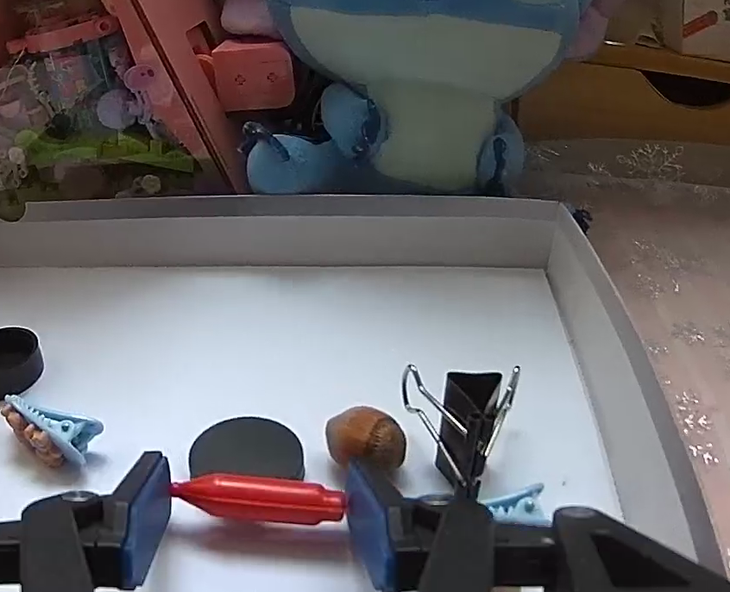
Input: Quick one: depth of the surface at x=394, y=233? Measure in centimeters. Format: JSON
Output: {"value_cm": 27.5}
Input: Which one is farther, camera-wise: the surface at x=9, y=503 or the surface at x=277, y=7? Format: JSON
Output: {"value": "surface at x=277, y=7"}
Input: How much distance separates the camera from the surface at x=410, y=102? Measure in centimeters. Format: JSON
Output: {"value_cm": 27.3}
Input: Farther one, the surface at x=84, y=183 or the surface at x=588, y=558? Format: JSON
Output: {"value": "surface at x=84, y=183"}
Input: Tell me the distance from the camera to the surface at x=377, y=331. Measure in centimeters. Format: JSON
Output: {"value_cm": 24.3}
